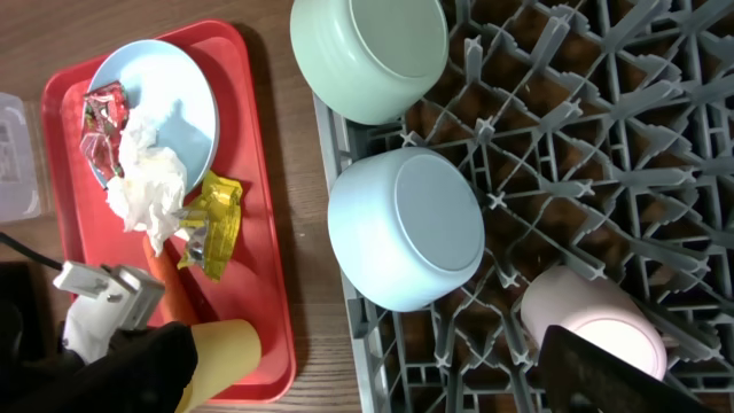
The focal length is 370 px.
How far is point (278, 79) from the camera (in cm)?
38.4
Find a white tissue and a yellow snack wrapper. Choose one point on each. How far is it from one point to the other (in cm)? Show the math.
White tissue: pixel (146, 194), depth ≈ 37.7 cm
Yellow snack wrapper: pixel (210, 216), depth ≈ 38.8 cm
Gap in the image plane ≈ 6.6 cm
Depth gap = 38.8 - 37.7 = 1.1 cm
Total distance = √(gap in the image plane² + depth gap²) = √(6.6² + 1.1²) = 6.7 cm
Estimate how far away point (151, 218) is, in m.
0.38
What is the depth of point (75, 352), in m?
0.28
